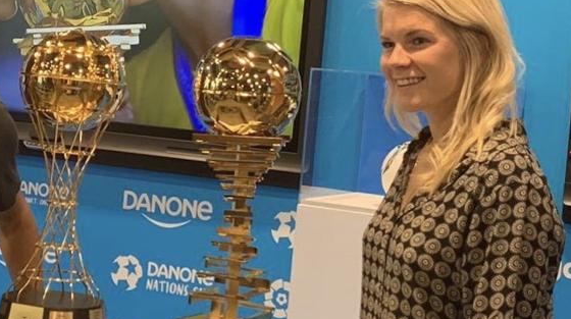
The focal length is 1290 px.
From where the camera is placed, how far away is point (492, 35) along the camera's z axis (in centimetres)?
184

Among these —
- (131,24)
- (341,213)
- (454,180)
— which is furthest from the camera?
(131,24)

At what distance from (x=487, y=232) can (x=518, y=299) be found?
0.31 feet

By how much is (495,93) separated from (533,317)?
318 millimetres

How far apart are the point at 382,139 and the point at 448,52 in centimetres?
205

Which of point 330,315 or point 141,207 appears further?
point 141,207

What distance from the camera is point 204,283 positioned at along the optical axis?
4772mm

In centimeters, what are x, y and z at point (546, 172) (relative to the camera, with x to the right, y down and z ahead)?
(86, 4, 435)

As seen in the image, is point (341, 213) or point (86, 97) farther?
point (341, 213)

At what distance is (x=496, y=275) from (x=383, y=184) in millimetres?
2187

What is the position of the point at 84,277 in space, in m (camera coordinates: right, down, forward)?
(-0.32, 0.19, 2.06)

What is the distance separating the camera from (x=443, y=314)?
5.84ft

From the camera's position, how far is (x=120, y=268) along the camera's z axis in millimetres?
5027

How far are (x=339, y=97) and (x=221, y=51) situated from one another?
6.61 ft

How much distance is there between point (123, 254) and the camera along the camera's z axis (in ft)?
16.5

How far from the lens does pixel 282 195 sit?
474 centimetres

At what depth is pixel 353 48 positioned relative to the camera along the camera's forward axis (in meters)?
4.63

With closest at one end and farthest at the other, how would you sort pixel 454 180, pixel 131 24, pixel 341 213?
pixel 454 180 → pixel 341 213 → pixel 131 24

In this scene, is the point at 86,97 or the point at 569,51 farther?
the point at 569,51

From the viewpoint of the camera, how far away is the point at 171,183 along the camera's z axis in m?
4.93

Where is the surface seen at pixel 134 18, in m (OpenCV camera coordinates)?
(-0.57, -0.53, 4.83)

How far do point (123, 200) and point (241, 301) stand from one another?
3146 mm

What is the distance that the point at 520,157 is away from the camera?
1.76 m
